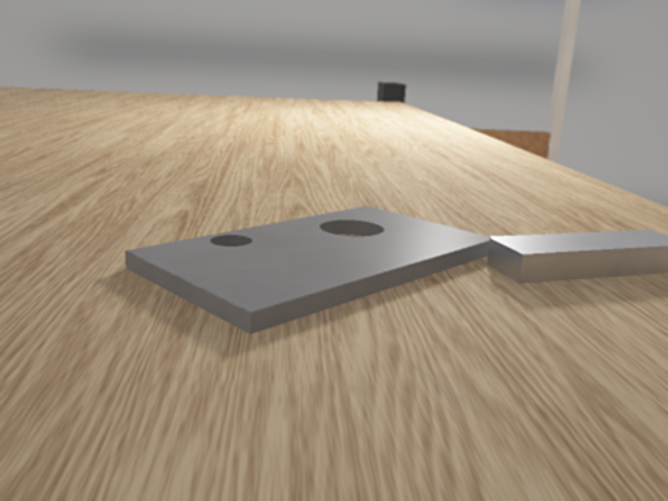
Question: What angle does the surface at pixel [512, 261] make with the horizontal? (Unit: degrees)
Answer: around 90 degrees

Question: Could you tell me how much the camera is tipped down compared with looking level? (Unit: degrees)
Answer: around 17 degrees

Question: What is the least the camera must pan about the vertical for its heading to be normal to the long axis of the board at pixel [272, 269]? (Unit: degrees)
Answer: around 45 degrees

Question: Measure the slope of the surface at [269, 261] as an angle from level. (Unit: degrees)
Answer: around 0 degrees

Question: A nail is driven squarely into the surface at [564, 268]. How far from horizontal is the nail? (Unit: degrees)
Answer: around 0 degrees

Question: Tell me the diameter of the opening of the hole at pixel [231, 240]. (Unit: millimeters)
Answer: around 24 mm

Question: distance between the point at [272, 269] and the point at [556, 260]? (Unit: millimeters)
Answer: around 151 mm

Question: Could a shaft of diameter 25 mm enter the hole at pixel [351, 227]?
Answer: yes

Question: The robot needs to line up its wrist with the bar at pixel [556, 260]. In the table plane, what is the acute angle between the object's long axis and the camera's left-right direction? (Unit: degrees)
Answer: around 18 degrees

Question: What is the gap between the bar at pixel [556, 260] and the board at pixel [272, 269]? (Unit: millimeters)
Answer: around 9 mm

